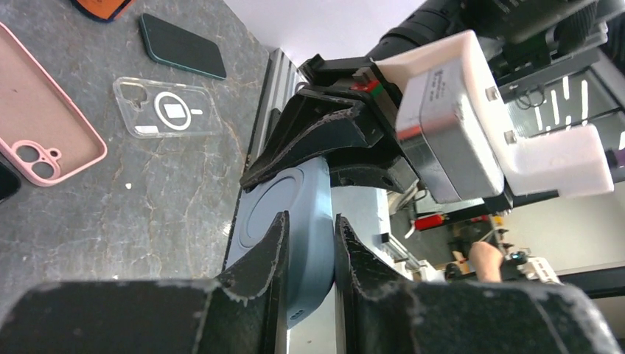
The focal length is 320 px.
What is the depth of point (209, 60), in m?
0.529
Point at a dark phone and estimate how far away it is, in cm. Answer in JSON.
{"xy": [9, 181], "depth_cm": 26.0}
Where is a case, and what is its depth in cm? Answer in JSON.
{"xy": [168, 110], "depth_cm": 42.9}
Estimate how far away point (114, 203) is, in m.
0.332
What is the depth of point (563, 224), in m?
3.850
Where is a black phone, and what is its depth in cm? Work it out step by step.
Pixel: (176, 48)
Edge pixels: (142, 33), (224, 68)
Size in the image = sqrt((224 - 142)^2 + (68 - 33)^2) = 89 px
Physical size ≈ 14.4 cm
Distance from the camera = focal length * physical size / size in the image = 320 * 14.4 / 89 = 51.8 cm
